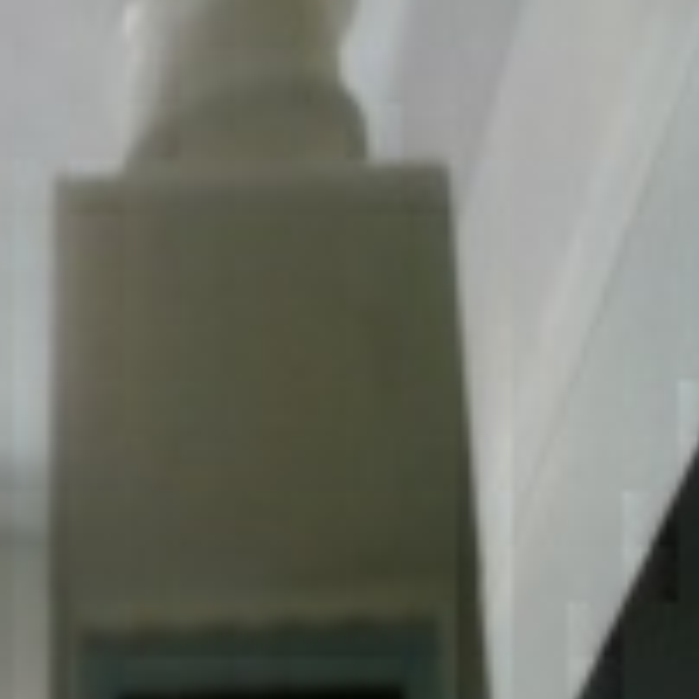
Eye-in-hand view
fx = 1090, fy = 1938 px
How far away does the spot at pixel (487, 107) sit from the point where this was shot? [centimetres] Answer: 17.3 centimetres
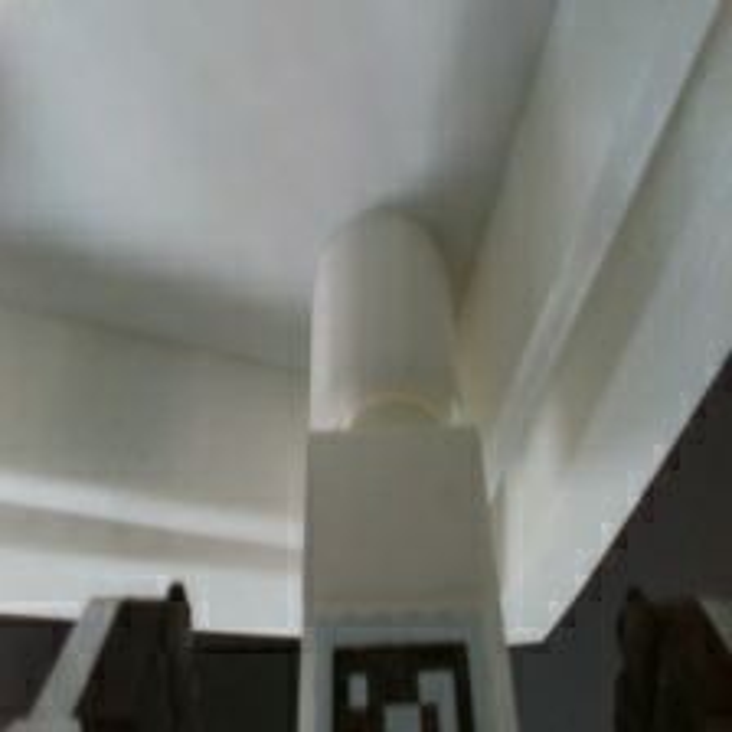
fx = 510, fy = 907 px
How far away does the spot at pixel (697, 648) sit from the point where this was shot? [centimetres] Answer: 7.4 centimetres
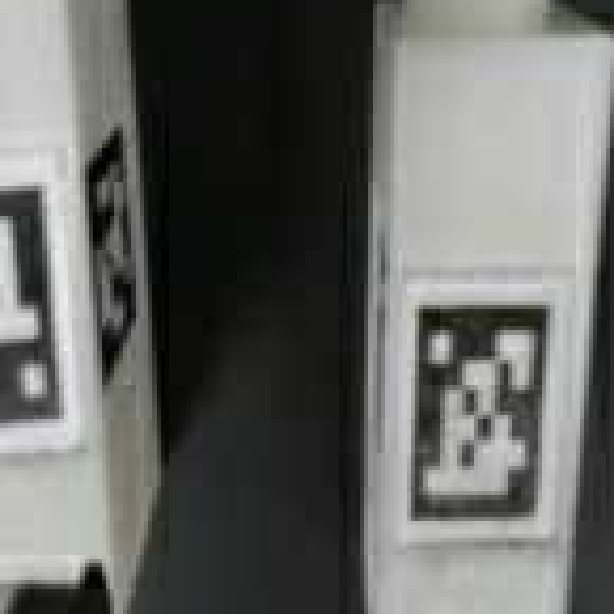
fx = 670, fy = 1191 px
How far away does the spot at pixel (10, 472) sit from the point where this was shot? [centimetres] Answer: 10.1 centimetres
